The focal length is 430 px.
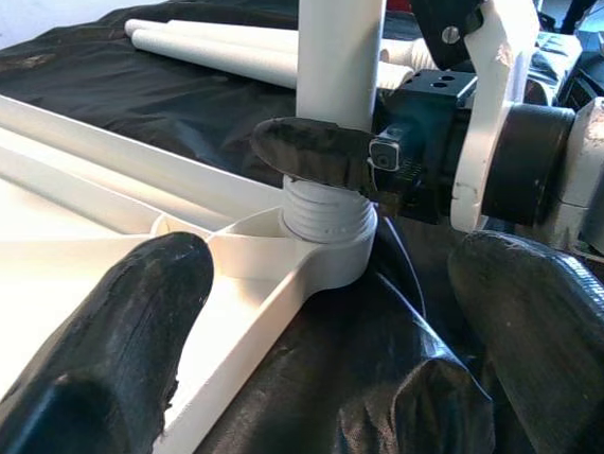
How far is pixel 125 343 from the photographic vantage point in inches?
2.49

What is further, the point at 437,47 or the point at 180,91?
the point at 180,91

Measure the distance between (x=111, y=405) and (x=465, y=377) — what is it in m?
0.179

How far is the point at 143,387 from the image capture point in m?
0.067

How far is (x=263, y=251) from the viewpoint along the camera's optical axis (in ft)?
0.745

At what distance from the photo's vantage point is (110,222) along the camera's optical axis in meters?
0.268

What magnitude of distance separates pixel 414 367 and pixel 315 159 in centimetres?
10.6

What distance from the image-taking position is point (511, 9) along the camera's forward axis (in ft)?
0.447

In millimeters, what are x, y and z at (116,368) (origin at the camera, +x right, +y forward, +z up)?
(-26, 60, -20)

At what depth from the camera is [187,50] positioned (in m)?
0.509

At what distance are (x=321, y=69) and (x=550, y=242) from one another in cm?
10.8

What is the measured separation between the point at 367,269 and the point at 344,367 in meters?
0.061

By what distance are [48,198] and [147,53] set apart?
0.342m

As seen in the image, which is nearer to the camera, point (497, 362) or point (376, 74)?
point (497, 362)

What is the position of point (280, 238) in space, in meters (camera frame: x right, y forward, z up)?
(-0.011, 0.226, -0.006)

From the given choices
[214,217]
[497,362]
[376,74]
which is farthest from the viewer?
[214,217]

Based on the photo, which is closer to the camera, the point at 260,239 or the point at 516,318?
the point at 516,318

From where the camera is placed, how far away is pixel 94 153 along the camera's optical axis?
31.7cm

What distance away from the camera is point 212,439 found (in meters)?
0.183

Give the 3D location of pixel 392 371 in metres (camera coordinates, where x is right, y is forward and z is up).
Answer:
(0.042, 0.201, -0.067)

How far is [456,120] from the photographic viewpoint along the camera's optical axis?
15.8cm

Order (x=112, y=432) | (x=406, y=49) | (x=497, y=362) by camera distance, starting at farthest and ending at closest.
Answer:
(x=406, y=49), (x=497, y=362), (x=112, y=432)

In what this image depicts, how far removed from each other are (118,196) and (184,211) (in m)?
0.042
